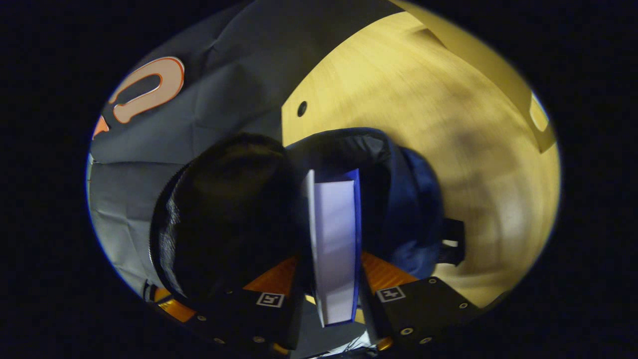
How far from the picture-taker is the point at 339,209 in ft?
0.33

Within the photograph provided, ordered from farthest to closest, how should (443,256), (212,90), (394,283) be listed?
(212,90)
(443,256)
(394,283)

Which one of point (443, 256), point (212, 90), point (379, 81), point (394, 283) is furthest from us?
point (212, 90)

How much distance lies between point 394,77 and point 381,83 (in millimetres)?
32

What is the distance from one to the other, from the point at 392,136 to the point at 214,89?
0.53m

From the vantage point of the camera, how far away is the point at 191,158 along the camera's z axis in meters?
0.53

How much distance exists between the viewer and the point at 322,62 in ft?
1.16

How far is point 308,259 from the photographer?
119 millimetres

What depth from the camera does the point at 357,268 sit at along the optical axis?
9.8 cm

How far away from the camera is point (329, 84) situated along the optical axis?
0.35 meters

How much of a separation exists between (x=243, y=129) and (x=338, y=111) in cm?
45.0

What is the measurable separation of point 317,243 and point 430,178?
0.16 m

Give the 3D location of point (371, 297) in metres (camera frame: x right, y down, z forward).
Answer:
(0.026, 0.066, 0.058)

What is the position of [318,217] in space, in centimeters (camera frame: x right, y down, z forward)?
(-0.1, 2.4, 9.7)

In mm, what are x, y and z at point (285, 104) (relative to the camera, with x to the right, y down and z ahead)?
(-142, -364, 566)

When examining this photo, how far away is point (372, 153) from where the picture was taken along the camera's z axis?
20.0 cm

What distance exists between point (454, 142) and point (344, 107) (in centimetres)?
24.9

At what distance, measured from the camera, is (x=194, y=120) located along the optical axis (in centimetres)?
40.7

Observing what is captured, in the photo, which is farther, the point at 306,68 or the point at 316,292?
the point at 306,68

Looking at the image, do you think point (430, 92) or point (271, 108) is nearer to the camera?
point (430, 92)

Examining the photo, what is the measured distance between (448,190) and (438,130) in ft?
0.31

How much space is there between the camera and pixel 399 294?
0.168 feet

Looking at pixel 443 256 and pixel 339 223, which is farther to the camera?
pixel 443 256
